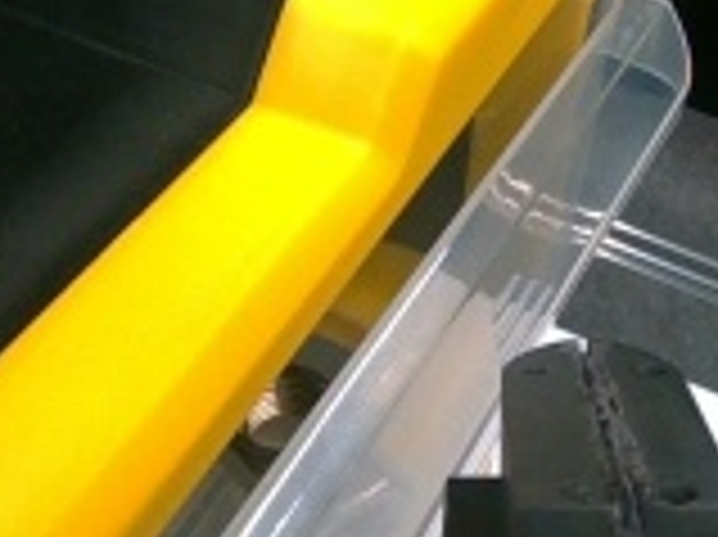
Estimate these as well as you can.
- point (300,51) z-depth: 0.096 metres
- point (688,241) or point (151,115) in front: Point (151,115)
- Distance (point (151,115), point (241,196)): 0.014 metres
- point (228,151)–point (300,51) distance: 0.012 metres
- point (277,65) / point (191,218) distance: 0.019 metres
